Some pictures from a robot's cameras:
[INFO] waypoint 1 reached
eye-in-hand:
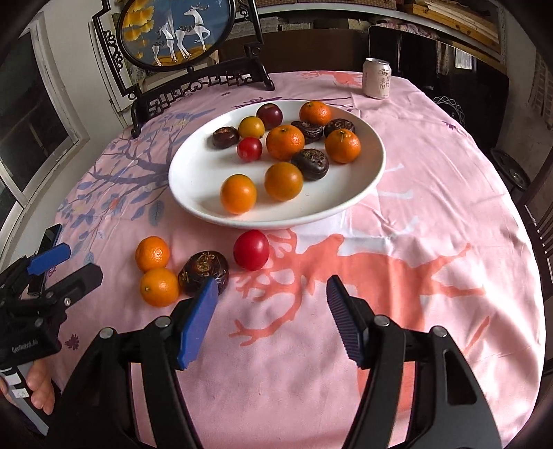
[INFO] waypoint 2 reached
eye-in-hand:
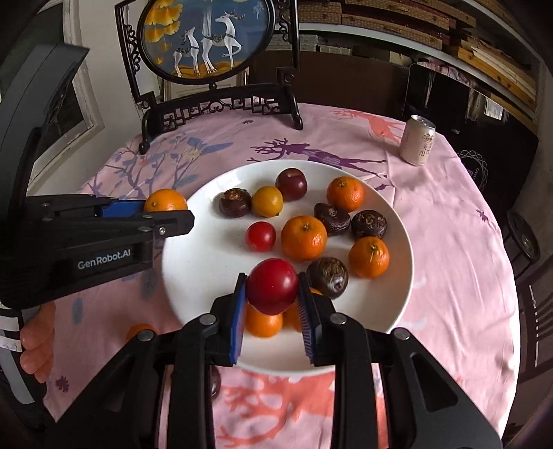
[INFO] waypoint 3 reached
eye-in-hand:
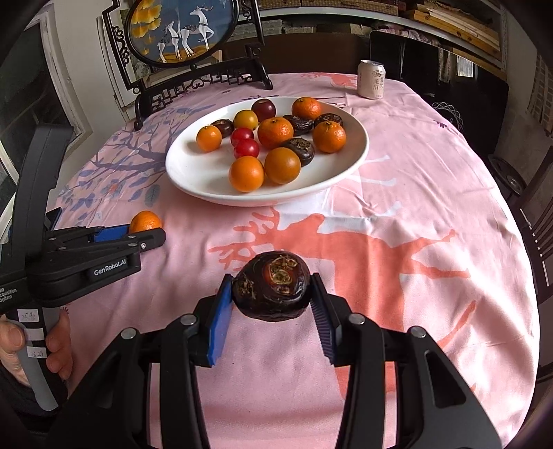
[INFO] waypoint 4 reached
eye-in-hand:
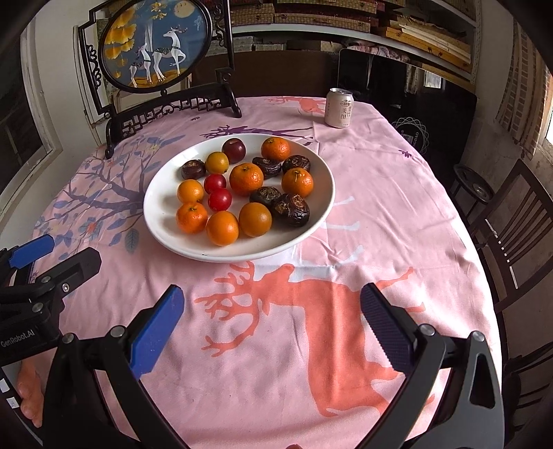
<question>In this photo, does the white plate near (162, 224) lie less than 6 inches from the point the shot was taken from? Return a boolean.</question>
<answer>False</answer>
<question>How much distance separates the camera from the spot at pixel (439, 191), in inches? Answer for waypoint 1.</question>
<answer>Approximately 7.5 inches</answer>
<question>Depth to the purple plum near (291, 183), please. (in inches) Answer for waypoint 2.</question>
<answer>Approximately 9.7 inches</answer>
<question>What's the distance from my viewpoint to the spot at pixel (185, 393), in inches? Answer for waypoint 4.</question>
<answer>Approximately 5.3 inches</answer>
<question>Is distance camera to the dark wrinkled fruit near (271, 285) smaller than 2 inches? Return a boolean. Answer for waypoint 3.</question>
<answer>False</answer>
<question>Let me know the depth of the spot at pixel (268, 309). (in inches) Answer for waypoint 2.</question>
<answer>Approximately 4.3 inches</answer>
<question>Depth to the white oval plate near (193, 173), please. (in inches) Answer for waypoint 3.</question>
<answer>Approximately 9.7 inches</answer>
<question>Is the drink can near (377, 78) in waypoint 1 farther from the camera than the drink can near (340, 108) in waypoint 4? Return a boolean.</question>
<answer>False</answer>
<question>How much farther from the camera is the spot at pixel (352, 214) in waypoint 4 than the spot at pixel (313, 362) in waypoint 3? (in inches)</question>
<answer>5.8 inches</answer>
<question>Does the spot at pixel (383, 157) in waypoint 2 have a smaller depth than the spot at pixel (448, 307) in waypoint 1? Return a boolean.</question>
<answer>False</answer>
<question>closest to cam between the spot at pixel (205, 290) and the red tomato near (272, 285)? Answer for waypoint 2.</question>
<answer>The red tomato near (272, 285)</answer>
